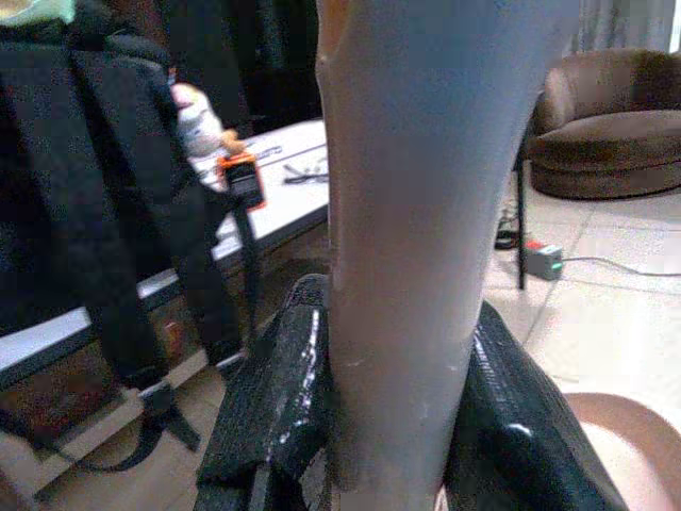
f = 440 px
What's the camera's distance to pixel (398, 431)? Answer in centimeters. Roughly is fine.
Its depth is about 6 cm.

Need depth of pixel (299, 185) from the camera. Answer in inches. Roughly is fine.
Depth: 31 in.

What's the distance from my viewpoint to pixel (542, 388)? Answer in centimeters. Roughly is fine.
Its depth is about 6 cm.

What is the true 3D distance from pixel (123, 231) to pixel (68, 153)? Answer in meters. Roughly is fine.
My estimate is 0.09 m.

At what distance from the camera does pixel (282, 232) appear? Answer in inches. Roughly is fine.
It's roughly 24 in from the lens.

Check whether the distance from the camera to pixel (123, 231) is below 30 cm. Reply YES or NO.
NO

